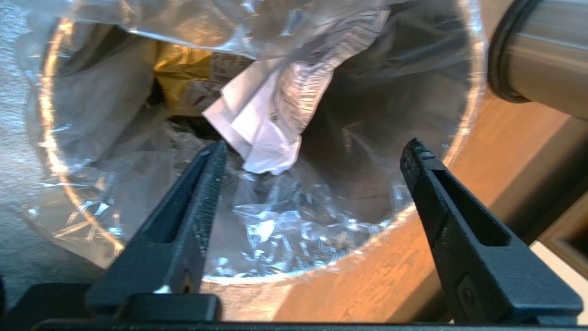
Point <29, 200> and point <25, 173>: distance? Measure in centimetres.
Around 4.5 centimetres, point to point.
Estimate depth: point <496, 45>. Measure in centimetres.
Looks like 47.1 centimetres.
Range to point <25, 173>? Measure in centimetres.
The depth is 38.8 centimetres.
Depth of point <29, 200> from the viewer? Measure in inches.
I'd estimate 16.1 inches.
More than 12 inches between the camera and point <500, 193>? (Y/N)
Y
